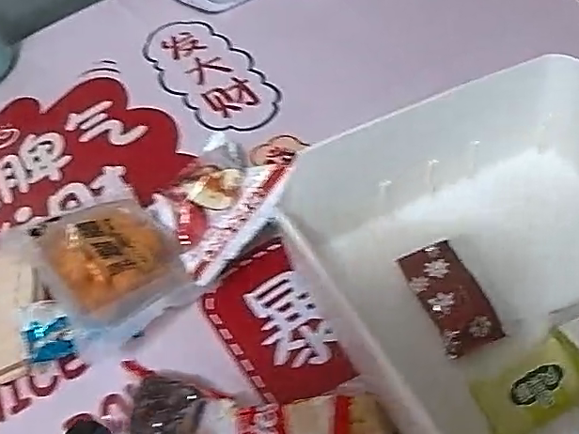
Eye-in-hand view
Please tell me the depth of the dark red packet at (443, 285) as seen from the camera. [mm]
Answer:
Maybe 367 mm.
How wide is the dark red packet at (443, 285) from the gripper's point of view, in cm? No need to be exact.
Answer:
4 cm, roughly.
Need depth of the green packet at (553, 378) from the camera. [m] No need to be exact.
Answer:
I'd estimate 0.32 m.
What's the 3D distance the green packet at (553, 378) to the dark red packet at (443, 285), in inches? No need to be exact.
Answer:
The distance is about 4 in.
